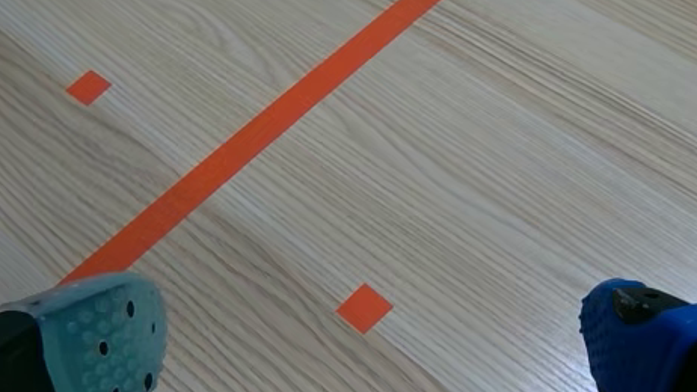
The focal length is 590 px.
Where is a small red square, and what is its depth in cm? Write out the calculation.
Pixel: (364, 309)
Opposite edges: (349, 323), (378, 294)
Apparent size = √((378 - 349)² + (323 - 294)²) = 41 px
True size ≈ 2.0 cm
Distance = focal length · true size / apparent size = 590 · 2.0 / 41 = 28.8 cm
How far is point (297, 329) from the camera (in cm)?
28.3
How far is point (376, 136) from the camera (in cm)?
33.2
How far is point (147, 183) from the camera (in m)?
0.317
